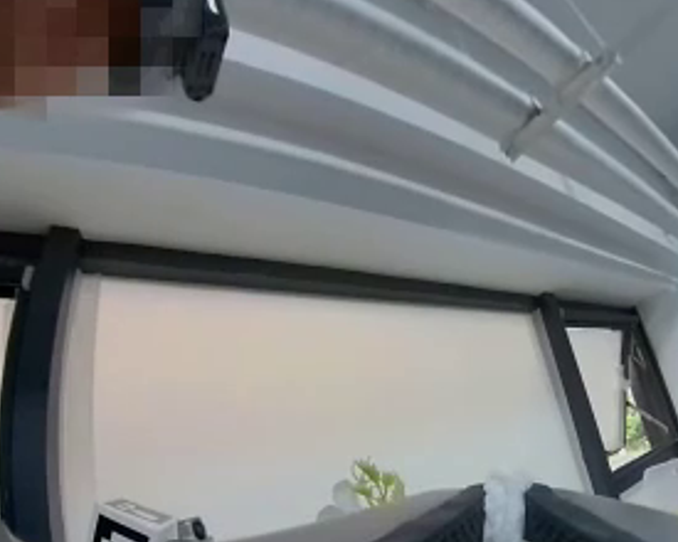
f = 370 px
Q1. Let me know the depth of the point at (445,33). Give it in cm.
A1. 129.8 centimetres

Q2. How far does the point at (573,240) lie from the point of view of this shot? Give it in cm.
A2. 129.3 centimetres

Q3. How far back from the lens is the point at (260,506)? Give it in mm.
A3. 853 millimetres

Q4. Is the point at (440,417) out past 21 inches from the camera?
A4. Yes

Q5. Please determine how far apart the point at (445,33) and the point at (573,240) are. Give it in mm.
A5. 982 millimetres

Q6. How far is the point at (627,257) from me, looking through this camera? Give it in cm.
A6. 151.7 centimetres

